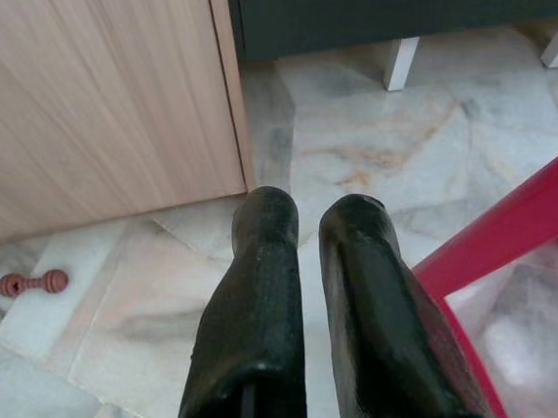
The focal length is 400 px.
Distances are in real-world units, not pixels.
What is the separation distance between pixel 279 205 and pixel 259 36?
1.904 ft

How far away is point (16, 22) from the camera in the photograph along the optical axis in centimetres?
35.7

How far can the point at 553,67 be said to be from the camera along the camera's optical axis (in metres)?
0.967

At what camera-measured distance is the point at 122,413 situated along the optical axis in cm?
60.1

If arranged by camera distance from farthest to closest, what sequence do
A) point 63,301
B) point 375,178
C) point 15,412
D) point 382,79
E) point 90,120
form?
point 382,79 → point 375,178 → point 63,301 → point 15,412 → point 90,120

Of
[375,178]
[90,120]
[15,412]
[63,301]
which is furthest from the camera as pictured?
[375,178]

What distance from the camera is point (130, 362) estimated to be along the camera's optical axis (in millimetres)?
638

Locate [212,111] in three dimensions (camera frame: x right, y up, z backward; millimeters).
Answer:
(-85, 124, -504)

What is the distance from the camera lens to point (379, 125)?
87.8 centimetres

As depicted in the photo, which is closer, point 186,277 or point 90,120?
point 90,120

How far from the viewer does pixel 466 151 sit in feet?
2.760

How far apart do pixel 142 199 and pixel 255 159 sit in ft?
0.888

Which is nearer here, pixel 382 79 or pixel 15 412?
pixel 15 412

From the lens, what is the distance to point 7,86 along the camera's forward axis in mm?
411

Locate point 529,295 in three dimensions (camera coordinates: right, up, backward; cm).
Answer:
(43.2, -15.0, -68.0)

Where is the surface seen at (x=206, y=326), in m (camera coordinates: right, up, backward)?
(-0.013, -0.021, -0.070)

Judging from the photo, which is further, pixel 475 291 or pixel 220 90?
pixel 475 291

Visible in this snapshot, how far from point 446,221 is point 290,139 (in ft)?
1.177

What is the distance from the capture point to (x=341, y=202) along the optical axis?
0.090 meters

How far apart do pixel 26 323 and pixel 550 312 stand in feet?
2.905

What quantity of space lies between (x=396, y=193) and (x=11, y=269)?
0.740m

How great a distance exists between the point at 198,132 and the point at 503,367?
589 millimetres

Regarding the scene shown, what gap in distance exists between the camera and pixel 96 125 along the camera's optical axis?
484 mm
